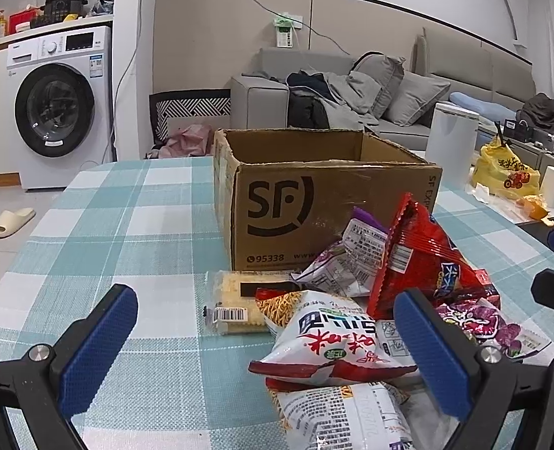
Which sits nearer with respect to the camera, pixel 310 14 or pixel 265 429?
pixel 265 429

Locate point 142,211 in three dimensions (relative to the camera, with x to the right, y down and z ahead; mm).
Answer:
(-200, -18, 428)

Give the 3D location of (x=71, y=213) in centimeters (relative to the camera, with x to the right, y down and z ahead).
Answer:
(-30.7, -1.0, 38.8)

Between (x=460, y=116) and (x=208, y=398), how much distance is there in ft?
3.630

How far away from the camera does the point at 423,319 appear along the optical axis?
3.62 inches

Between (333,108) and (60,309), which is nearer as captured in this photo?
(60,309)

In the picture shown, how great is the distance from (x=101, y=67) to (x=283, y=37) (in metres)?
1.716

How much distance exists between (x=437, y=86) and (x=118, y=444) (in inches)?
111.72

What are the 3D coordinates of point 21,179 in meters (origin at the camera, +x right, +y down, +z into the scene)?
(-1.916, -0.294, 1.713)

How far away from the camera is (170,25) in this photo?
7.388ft

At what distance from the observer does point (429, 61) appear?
105.22 inches

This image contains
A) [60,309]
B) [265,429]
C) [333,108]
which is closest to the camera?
[265,429]

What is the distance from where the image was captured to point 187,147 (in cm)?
249.7

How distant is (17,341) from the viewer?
0.181 m

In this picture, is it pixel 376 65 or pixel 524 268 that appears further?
pixel 376 65

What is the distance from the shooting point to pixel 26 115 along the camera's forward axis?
1.448 meters

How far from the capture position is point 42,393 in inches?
1.98

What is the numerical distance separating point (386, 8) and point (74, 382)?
3.514 metres

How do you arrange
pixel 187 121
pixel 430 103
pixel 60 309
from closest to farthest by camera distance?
pixel 60 309
pixel 430 103
pixel 187 121

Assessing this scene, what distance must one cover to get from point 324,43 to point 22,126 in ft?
8.881

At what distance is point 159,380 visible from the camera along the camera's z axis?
7.72 inches

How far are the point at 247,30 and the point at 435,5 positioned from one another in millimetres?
2224

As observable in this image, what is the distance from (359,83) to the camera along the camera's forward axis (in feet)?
7.078
